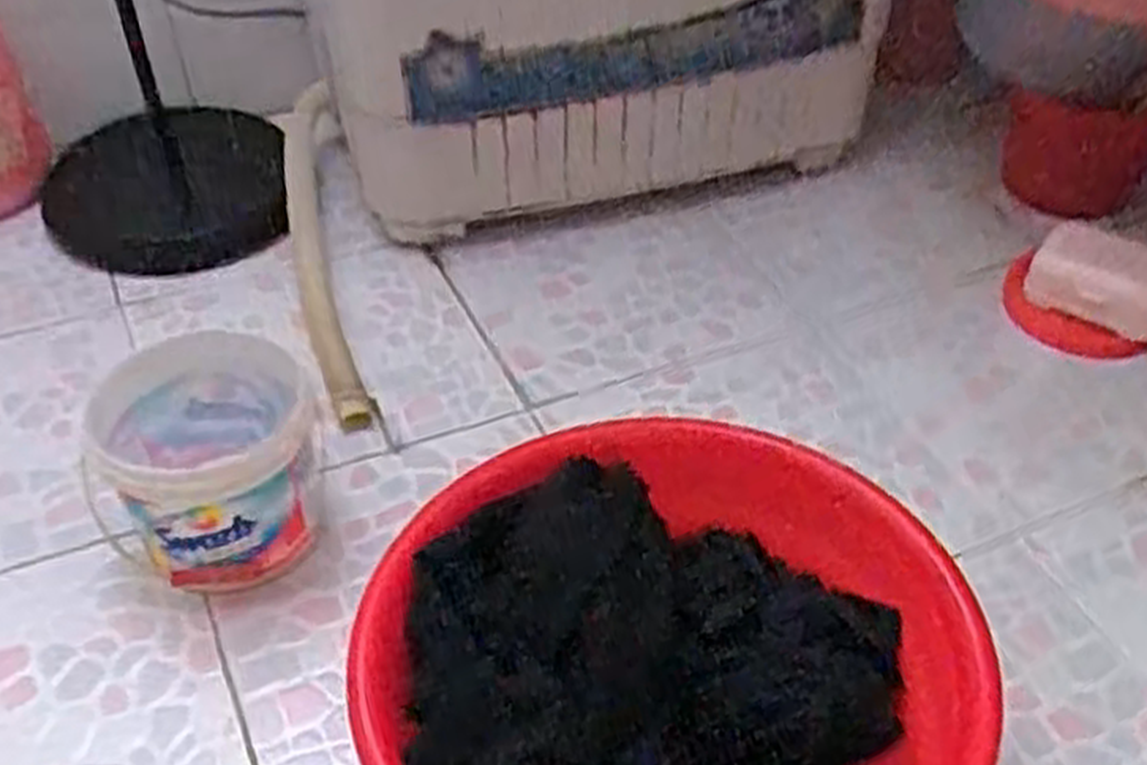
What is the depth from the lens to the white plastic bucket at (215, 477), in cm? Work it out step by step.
Edge pixels: (205, 330), (205, 592)
True size across the line of sight ≈ 19.4 cm
Apparent size = 592 - 330 = 262 px
Focal length ≈ 1140 px
Depth = focal length × true size / apparent size = 1140 × 19.4 / 262 = 84.4 cm
